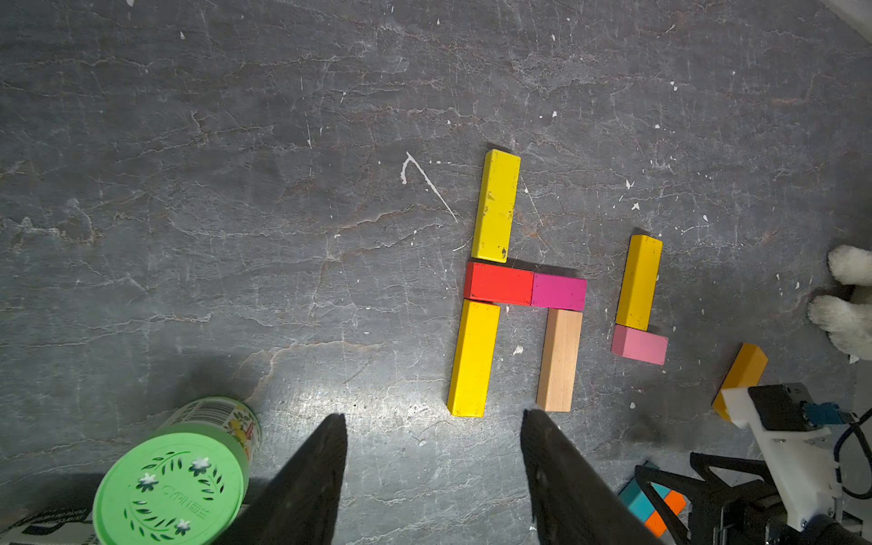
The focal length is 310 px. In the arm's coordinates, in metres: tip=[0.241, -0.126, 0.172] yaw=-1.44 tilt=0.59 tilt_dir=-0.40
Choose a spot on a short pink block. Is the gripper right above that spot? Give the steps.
Short pink block: at (637, 345)
Where the gripper would land: (372, 335)
Offset right in the image ≈ 0.263 m
Offset up in the image ≈ -0.023 m
Image right, in the arm's axes = (cos(yaw), sin(yaw)) = (cos(-1.44), sin(-1.44)) = (0.130, -0.991)
Image up, in the arm's axes = (-sin(yaw), cos(yaw)) = (0.991, 0.130)
Move = offset right × image right + offset up × image up = 0.263 × (0.130, -0.991) + (-0.023) × (0.991, 0.130) = (0.011, -0.264) m
New position = tip + move = (0.241, -0.126) + (0.011, -0.264) = (0.252, -0.390) m
Distance to move = √(0.011² + (-0.264)²) = 0.264 m
Lined up (within 0.02 m)? 0.264 ≥ 0.02, so no
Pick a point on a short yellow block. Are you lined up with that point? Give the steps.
Short yellow block: at (643, 258)
Where the gripper would land: (372, 335)
Offset right in the image ≈ 0.271 m
Offset up in the image ≈ 0.061 m
Image right, in the arm's axes = (cos(yaw), sin(yaw)) = (cos(-1.44), sin(-1.44)) = (0.130, -0.991)
Image up, in the arm's axes = (-sin(yaw), cos(yaw)) = (0.991, 0.130)
Move = offset right × image right + offset up × image up = 0.271 × (0.130, -0.991) + 0.061 × (0.991, 0.130) = (0.096, -0.261) m
New position = tip + move = (0.241, -0.126) + (0.096, -0.261) = (0.337, -0.387) m
Distance to move = √(0.096² + (-0.261)²) = 0.278 m
Lined up (within 0.02 m)? 0.278 ≥ 0.02, so no
